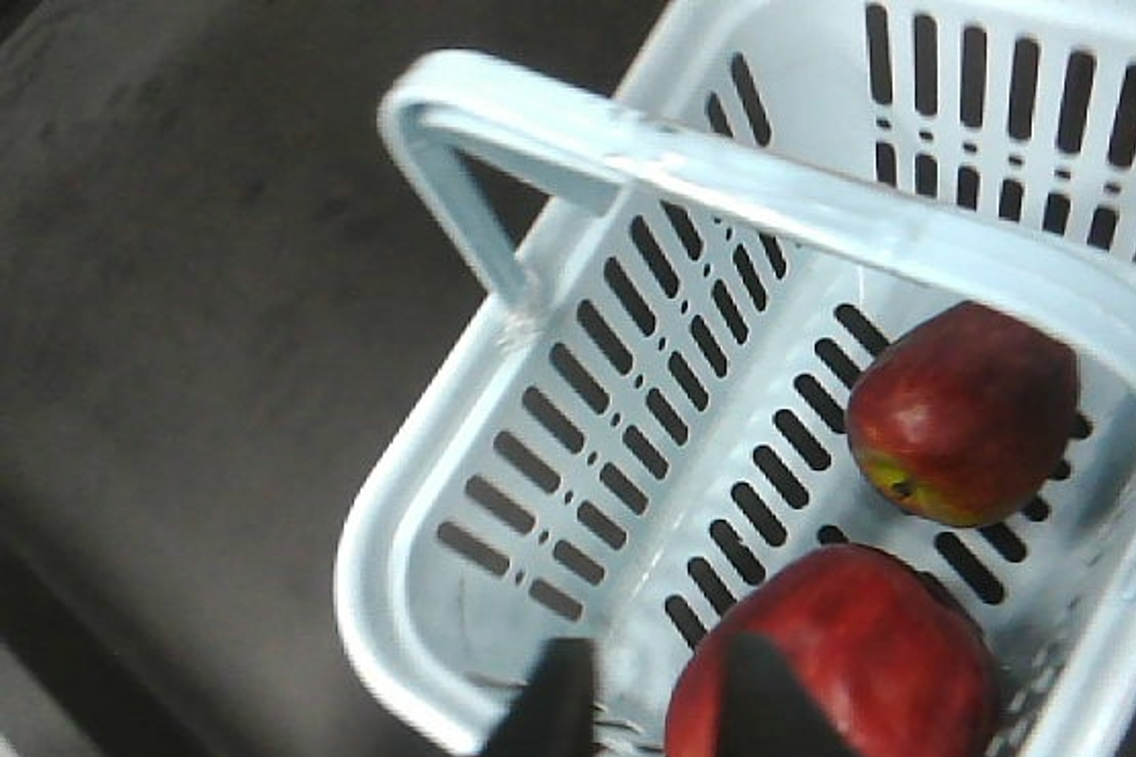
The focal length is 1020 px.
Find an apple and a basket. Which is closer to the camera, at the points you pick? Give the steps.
Apple: pixel (963, 414), depth: about 30.9 cm
Basket: pixel (621, 451), depth: about 36.8 cm
Depths: 30.9 < 36.8
Closer: apple
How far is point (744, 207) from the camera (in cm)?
17.4
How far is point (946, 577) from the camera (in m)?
0.362
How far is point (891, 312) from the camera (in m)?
0.404
